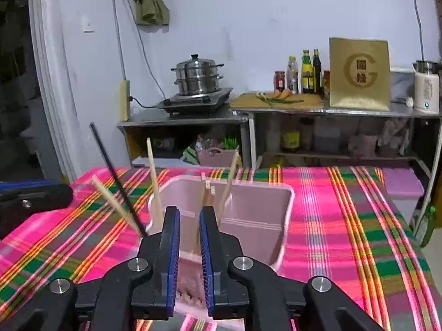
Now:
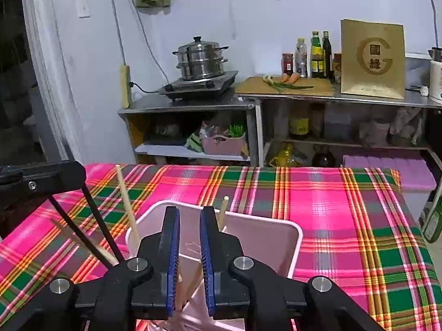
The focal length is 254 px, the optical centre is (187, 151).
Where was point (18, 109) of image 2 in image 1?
[13, 122]
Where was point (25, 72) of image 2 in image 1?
[23, 85]
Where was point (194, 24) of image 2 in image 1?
[192, 42]
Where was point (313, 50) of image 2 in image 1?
[303, 67]
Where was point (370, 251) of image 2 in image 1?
[356, 232]
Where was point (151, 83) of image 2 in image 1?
[148, 98]
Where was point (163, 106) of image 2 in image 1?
[160, 120]
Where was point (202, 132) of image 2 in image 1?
[198, 145]
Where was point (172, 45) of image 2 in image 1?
[169, 63]
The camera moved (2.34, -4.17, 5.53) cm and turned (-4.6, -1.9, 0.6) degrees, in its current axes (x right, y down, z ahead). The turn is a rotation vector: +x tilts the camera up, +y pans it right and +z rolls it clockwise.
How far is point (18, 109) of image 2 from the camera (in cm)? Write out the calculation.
Match in image 1: (13, 122)
Lens distortion: too large to triangulate
Estimated depth ≈ 252.3 cm
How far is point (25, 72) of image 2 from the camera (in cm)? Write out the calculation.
Match in image 1: (23, 85)
Lens distortion: too large to triangulate
Estimated depth ≈ 240.9 cm
